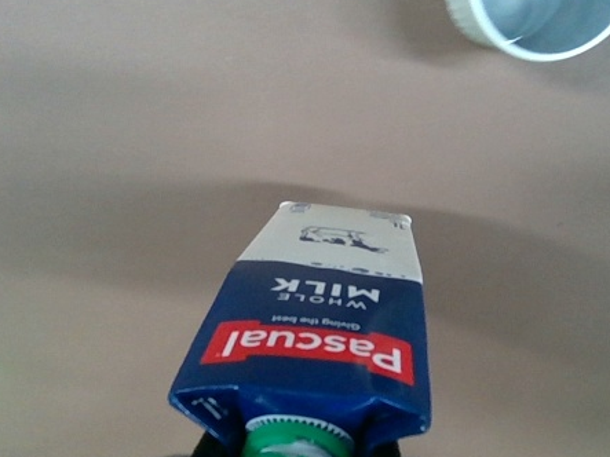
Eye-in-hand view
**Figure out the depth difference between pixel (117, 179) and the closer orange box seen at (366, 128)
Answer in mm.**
I can't tell, because I don't see any orange box.

**Where in the image can you see the milk?**
(313, 351)

